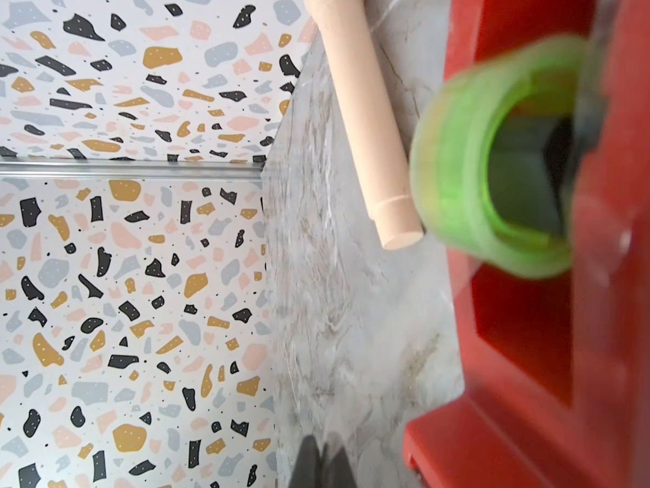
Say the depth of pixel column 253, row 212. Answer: Estimated at 90.2 centimetres.
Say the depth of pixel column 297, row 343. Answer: Estimated at 55.3 centimetres.
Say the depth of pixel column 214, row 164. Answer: Estimated at 86.1 centimetres.
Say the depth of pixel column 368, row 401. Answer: Estimated at 30.6 centimetres.
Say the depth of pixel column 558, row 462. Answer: Estimated at 8.4 centimetres.
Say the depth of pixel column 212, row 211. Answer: Estimated at 87.5 centimetres.
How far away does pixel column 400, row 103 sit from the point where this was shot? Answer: Somewhere near 24.3 centimetres.
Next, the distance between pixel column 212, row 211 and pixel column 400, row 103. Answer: Around 70.9 centimetres, point to point.
